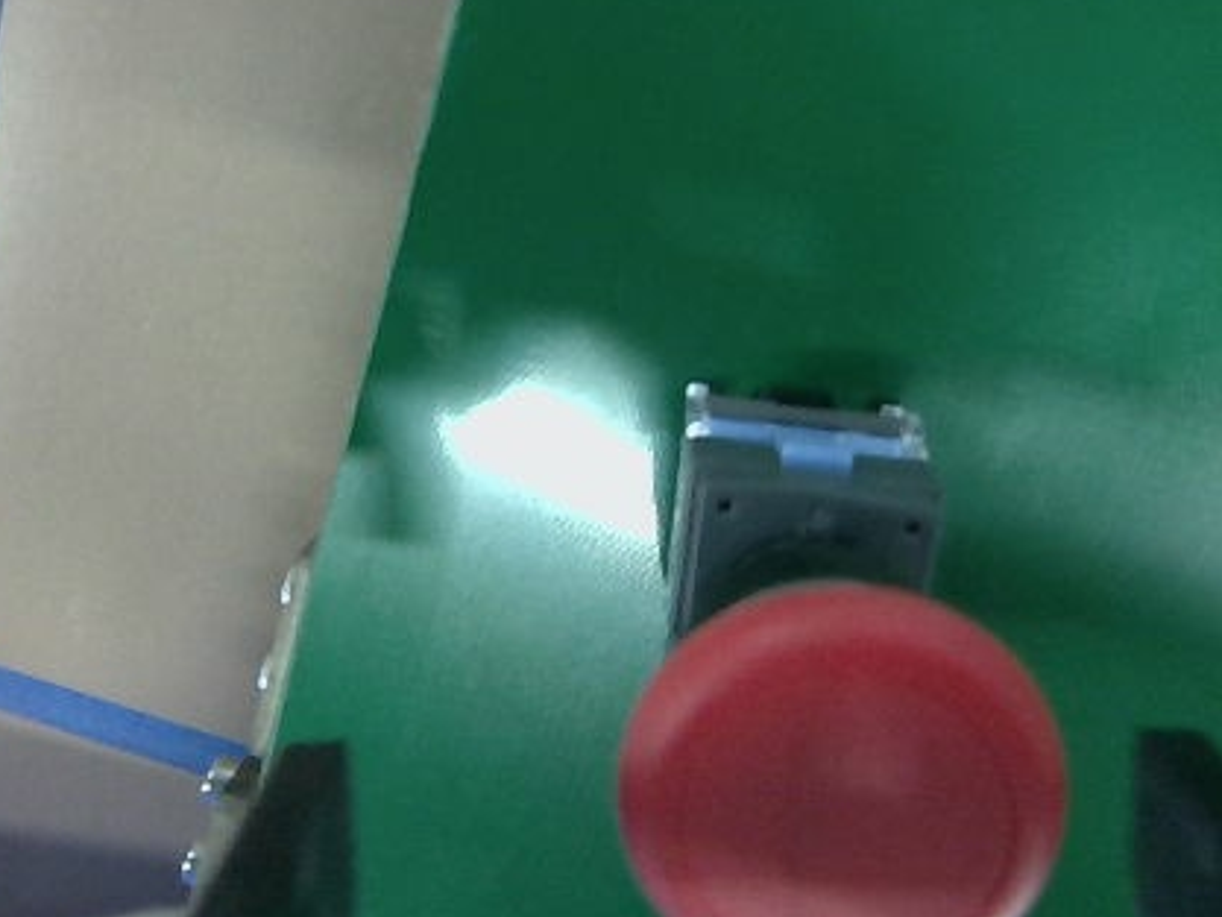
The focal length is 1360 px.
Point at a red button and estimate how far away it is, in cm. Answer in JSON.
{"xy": [842, 771], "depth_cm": 15.0}
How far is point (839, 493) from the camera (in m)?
0.170
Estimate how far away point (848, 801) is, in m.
0.151
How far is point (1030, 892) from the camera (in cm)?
15.2
